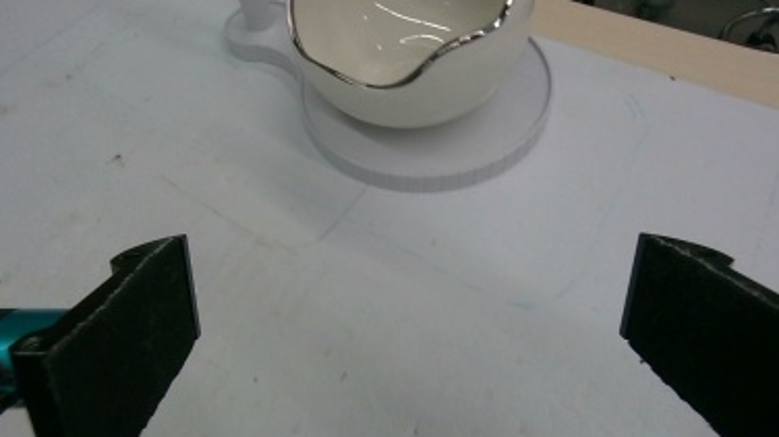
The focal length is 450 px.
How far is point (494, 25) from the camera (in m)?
0.207
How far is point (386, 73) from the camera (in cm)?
30.4
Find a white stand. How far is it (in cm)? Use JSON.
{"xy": [500, 131], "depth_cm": 27.4}
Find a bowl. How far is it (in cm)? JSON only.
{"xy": [402, 48], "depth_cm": 30.7}
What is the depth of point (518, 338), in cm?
22.5
